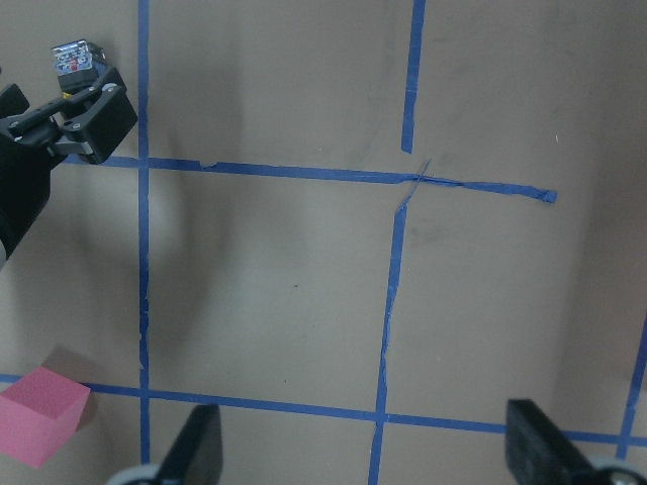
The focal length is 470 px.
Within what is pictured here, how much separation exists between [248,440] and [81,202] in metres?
0.29

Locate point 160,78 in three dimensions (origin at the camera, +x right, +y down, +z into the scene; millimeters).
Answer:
(-150, -151, 426)

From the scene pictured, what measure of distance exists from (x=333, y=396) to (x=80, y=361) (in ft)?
0.86

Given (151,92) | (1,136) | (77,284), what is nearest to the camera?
(1,136)

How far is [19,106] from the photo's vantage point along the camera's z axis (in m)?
0.38

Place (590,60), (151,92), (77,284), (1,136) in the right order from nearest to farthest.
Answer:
(1,136) < (590,60) < (151,92) < (77,284)

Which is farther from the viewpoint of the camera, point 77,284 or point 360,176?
point 77,284

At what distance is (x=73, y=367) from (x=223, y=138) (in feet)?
0.94

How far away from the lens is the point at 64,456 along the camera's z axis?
0.51 metres

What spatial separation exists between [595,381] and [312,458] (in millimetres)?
287

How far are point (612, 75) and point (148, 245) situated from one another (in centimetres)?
44.2

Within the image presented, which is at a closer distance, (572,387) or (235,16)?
(235,16)

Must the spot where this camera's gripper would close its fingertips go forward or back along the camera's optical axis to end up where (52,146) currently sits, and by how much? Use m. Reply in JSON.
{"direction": "forward", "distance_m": 0.142}

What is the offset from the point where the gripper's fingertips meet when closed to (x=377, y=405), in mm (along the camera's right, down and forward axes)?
(40, 103, 305)

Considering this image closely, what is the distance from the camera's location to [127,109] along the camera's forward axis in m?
0.34

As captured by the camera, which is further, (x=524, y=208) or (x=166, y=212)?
(x=166, y=212)

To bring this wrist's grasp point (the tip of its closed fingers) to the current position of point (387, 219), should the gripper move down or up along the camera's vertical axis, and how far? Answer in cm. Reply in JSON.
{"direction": "up", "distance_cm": 8.0}

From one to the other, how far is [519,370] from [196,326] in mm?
316

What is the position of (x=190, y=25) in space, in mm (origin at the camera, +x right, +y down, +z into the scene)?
(-119, -194, 415)

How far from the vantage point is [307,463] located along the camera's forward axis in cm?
48.4

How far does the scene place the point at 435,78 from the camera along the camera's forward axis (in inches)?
15.99

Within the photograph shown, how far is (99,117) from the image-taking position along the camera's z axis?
0.30 meters

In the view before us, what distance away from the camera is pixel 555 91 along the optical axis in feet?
1.31

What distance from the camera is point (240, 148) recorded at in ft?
1.41

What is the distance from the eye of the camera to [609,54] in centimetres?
39.1

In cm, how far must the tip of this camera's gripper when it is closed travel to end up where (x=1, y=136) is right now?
27.0

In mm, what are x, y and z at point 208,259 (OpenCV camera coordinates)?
(-112, 14, 453)
